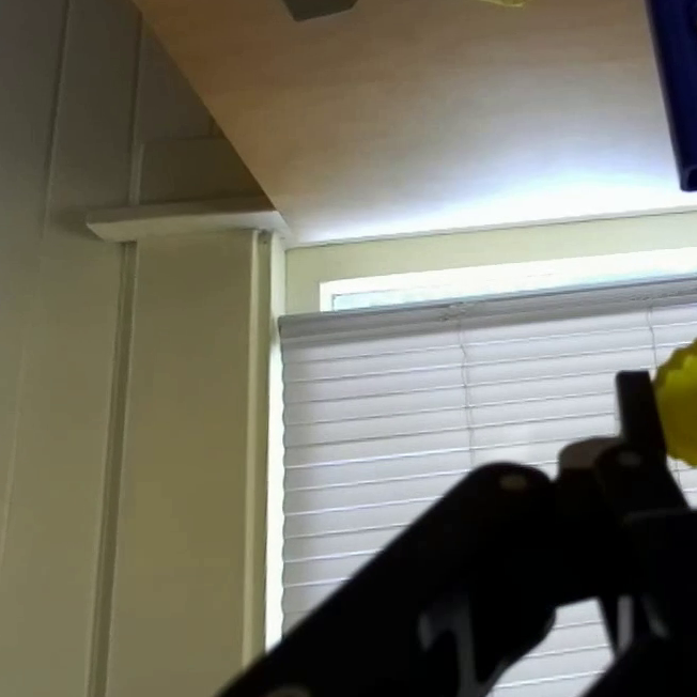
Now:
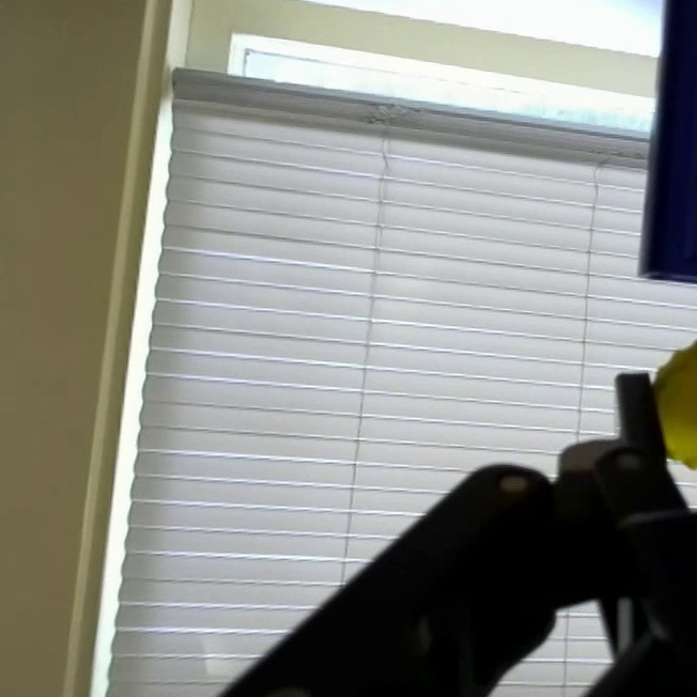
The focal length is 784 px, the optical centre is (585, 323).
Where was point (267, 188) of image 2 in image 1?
[367, 396]
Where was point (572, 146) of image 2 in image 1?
[622, 300]
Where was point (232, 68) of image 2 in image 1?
[323, 309]
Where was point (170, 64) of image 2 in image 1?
[274, 314]
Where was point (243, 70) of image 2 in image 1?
[332, 308]
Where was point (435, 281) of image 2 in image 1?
[527, 444]
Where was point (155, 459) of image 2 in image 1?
hidden
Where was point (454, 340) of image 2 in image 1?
hidden
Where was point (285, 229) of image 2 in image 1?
[387, 428]
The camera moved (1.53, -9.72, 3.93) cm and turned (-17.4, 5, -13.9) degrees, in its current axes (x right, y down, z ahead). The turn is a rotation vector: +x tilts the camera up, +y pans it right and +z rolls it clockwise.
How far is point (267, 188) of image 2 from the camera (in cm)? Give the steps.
Same point in image 1: (367, 396)
Lens distortion: small
Corrected for the turn = (367, 396) rotated by (17.4, -5, 13.9) degrees = (302, 89)
Parallax in y = 89 − 188 = -99 px
Pixels from centre = 89 − 323 = -234 px
Depth = (focal length × move down − pixels from centre × move ahead) ÷ parallax = (784 × (-9.72) − (-234) × 3.93) ÷ (-99) = (-7620.48 − (-919.62)) ÷ (-99) = -6700.86 ÷ (-99) = 67.7 cm
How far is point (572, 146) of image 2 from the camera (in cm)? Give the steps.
Same point in image 1: (622, 300)
Lens distortion: small
Corrected for the turn = (622, 300) rotated by (17.4, -5, 13.9) degrees = (589, 56)
Parallax in y = 56 − 146 = -90 px
Pixels from centre = 56 − 323 = -267 px
Depth = (focal length × move down − pixels from centre × move ahead) ÷ parallax = (784 × (-9.72) − (-267) × 3.93) ÷ (-90) = (-7620.48 − (-1049.31)) ÷ (-90) = -6571.17 ÷ (-90) = 73.0 cm
